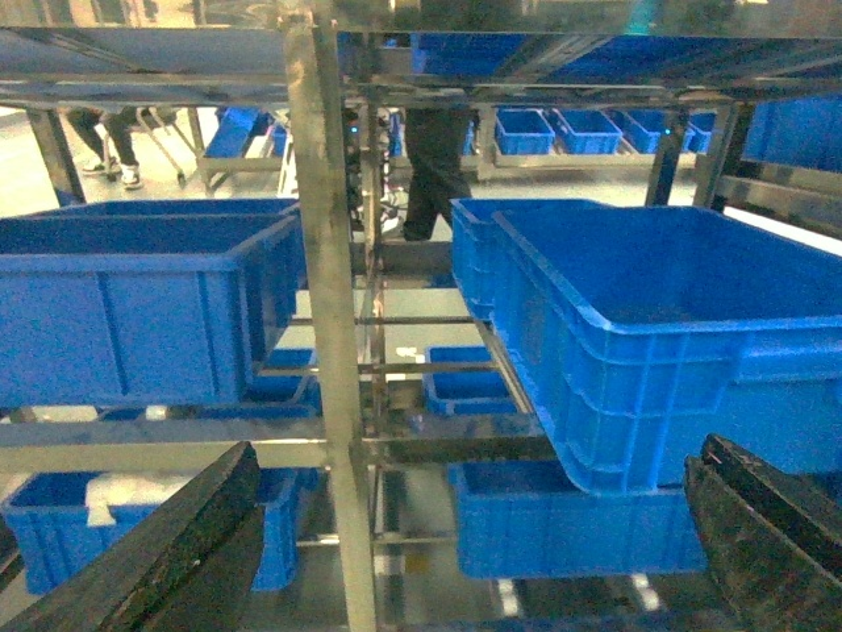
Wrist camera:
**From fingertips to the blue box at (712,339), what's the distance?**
~348 mm

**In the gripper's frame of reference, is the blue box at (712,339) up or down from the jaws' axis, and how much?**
down: 133 mm

